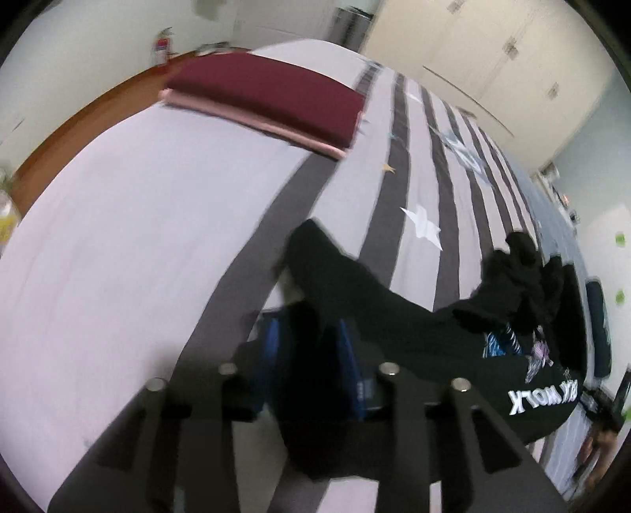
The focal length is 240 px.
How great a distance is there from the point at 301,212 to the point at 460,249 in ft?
0.706

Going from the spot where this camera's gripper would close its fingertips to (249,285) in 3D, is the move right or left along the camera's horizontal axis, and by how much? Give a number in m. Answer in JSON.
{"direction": "left", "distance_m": 0.046}

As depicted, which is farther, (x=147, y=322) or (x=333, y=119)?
(x=333, y=119)

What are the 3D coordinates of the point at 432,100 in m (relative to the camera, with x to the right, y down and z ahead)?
(0.412, -0.533, 0.615)

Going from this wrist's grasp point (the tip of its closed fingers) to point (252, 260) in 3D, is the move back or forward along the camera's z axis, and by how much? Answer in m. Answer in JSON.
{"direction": "forward", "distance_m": 0.063}

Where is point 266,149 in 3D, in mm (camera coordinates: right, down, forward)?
(-50, -126, 261)

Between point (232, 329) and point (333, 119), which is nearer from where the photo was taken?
point (232, 329)

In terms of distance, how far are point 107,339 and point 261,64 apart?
15.59 inches

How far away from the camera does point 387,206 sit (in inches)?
10.59

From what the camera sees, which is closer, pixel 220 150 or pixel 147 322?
pixel 147 322

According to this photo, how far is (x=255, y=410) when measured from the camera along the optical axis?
60mm

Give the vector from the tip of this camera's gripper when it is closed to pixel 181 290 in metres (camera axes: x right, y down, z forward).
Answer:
(-0.097, -0.011, 0.035)

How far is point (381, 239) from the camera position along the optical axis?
0.242 metres

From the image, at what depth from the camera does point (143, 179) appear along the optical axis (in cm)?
19.9

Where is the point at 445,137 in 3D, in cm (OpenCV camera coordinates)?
(32.5, -29.0, 46.6)

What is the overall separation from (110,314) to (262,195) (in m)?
0.174

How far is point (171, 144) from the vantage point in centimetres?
23.1

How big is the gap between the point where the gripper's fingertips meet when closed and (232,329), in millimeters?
66

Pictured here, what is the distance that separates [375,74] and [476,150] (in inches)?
14.65

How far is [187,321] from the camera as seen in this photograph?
15.7 cm

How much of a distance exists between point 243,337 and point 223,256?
67 millimetres

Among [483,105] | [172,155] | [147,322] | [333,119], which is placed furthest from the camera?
[483,105]

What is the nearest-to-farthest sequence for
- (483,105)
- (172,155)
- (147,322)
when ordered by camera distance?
(147,322), (172,155), (483,105)

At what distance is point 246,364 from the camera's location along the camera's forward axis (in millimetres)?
79

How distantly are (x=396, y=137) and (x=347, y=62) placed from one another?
436 millimetres

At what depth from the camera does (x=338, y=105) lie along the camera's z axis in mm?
281

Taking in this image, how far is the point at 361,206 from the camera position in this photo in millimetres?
257
